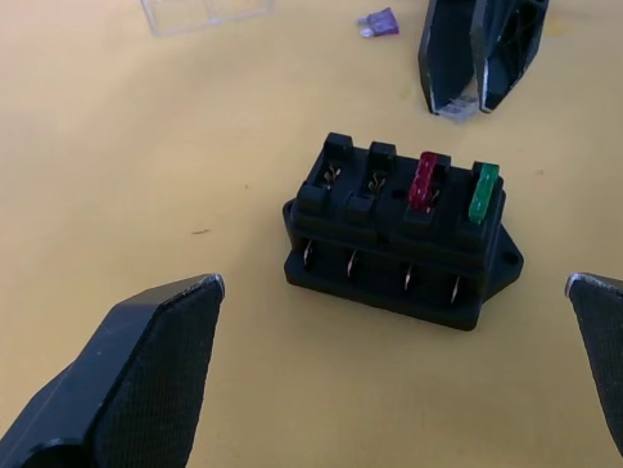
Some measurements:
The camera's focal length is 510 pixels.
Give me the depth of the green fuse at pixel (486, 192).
The estimated depth of the green fuse at pixel (486, 192) from the camera is 139 millimetres.
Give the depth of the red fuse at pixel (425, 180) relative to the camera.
In camera coordinates, the red fuse at pixel (425, 180) has a depth of 143 millimetres.
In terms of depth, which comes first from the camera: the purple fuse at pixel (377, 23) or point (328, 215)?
Of the purple fuse at pixel (377, 23) and point (328, 215), the one in front from the camera's view is point (328, 215).
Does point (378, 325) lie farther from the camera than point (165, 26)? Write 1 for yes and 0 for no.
0
